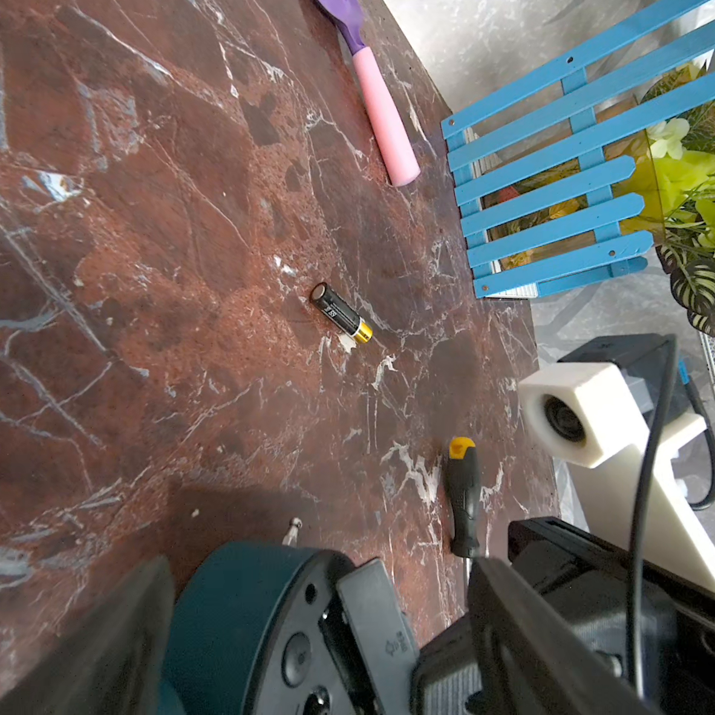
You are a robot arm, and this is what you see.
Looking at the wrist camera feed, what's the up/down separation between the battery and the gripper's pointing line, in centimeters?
0.5 cm up

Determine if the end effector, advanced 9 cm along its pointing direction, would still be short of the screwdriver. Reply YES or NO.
YES

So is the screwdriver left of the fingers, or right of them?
Right

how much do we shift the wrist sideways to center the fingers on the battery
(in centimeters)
0.5 cm to the right

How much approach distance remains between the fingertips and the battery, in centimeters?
~16.3 cm

